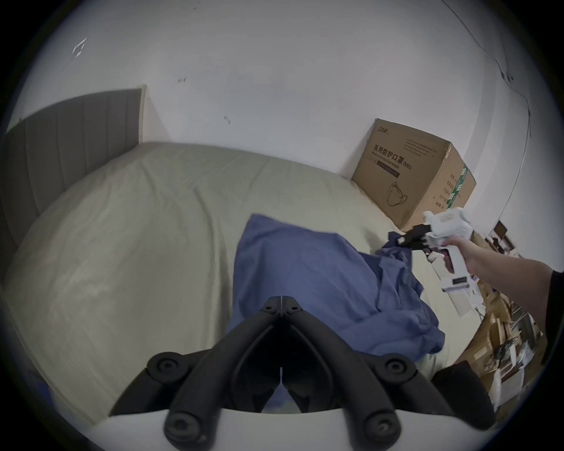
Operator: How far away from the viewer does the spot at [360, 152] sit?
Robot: ~103.6cm.
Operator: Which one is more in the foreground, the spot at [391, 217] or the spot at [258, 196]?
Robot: The spot at [258, 196].
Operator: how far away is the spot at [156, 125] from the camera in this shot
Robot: ~73.0cm.
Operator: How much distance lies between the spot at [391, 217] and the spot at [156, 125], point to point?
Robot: ~149.2cm.
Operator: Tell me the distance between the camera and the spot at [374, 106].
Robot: ~82.0cm.
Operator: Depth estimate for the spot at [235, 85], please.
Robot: ~69.6cm.
